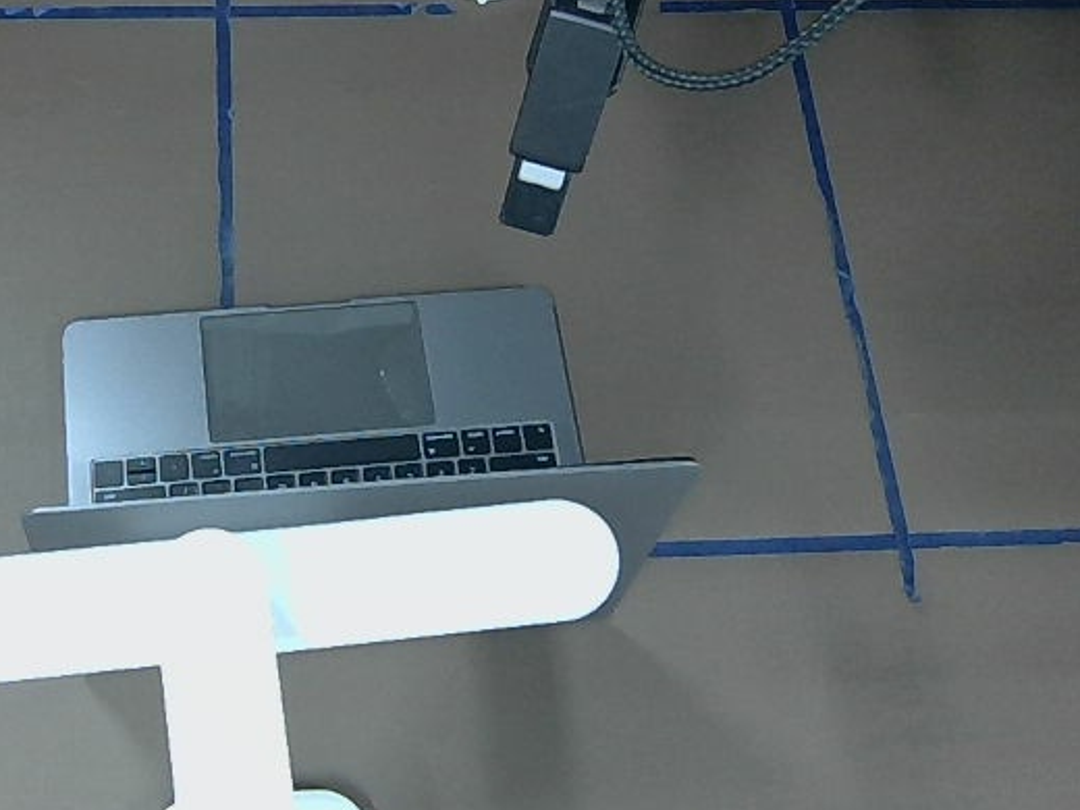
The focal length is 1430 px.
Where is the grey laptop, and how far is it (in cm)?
(190, 422), 86.0 cm
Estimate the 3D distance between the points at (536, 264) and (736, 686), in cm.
29.0
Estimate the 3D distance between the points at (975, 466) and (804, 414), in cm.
10.7
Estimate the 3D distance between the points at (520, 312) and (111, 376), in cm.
25.7
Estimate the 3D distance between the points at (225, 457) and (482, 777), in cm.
23.4
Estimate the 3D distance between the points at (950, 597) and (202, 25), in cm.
60.7
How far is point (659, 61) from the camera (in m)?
0.999
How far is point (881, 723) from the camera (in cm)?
81.4
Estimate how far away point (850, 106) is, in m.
0.994
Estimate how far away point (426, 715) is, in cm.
80.6
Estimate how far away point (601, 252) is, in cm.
93.4
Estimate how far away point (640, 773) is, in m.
0.795
